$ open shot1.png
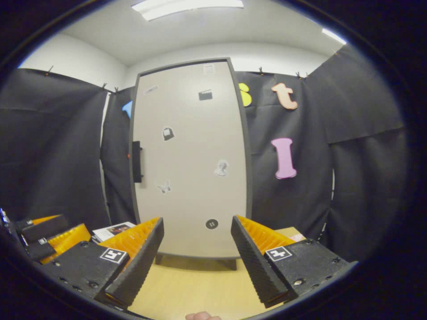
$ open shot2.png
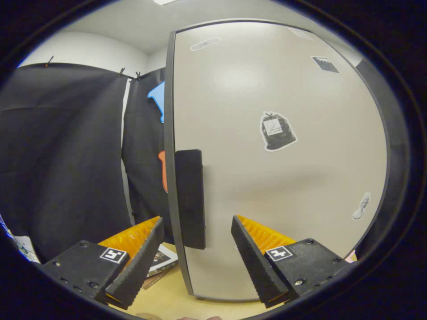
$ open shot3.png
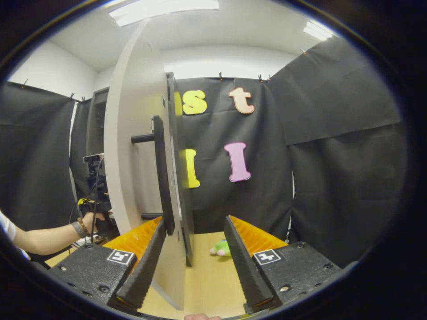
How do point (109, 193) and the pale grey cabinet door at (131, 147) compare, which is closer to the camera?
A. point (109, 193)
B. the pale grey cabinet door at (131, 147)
A.
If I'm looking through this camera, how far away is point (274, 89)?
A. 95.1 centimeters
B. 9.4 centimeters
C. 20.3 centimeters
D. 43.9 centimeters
A.
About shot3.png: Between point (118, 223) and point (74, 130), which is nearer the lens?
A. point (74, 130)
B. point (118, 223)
B.
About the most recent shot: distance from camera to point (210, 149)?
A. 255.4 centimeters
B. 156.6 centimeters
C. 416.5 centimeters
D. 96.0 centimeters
D.
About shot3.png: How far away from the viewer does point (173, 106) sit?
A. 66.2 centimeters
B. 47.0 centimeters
B.
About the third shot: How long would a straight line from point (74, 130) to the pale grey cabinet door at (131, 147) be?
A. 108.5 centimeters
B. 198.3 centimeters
A.
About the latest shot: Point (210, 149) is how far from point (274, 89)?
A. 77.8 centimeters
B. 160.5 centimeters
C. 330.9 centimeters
A.
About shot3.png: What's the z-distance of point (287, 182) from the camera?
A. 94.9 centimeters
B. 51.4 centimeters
A.
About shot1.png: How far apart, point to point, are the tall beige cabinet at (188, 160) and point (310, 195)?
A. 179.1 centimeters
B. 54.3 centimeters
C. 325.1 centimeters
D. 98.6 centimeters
D.
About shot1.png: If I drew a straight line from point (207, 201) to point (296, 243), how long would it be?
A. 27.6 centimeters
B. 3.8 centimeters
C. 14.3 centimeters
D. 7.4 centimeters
A.
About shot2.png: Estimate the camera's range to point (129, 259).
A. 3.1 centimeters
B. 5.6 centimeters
B.
